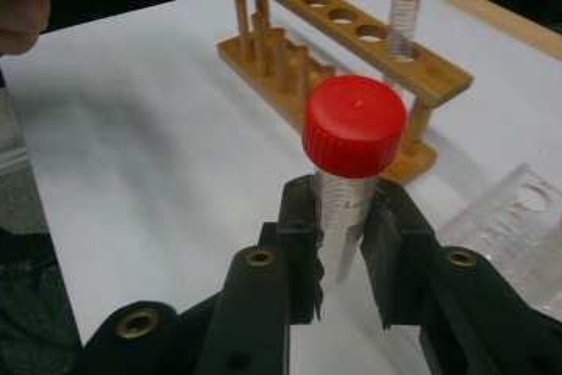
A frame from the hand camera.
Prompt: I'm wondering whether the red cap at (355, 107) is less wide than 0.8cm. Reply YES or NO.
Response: NO

